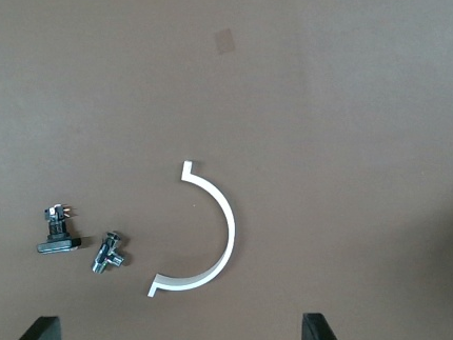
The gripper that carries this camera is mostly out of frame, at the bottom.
Prompt: Tell me the along-axis distance from the gripper's tips to the white curved clip at (162, 281).
Response: about 15.6 inches

Prompt: lateral offset of the white curved clip at (162, 281) from the end effector's fingertips.
Response: left by 2.2 inches

